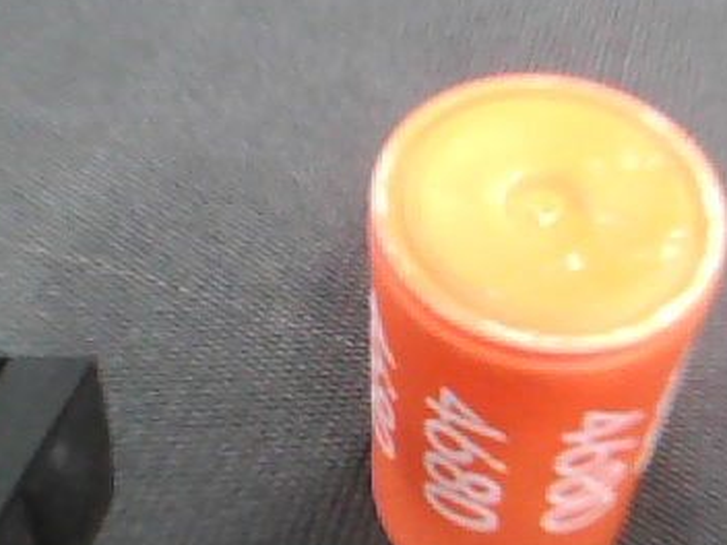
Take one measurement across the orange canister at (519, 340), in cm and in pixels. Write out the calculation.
Actual size ≈ 3.8 cm
Opposite edges: (372, 340), (690, 340)
Apparent size = 690 - 372 = 318 px
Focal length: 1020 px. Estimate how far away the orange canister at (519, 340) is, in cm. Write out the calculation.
Distance from the camera = focal length · actual size / apparent size = 1020 · 3.8 / 318 = 12.2 cm
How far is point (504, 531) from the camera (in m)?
0.138
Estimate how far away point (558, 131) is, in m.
0.129
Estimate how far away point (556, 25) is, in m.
0.262
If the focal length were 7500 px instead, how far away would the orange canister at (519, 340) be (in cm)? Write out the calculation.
Distance from the camera = focal length · actual size / apparent size = 7500 · 3.8 / 318 = 89.6 cm
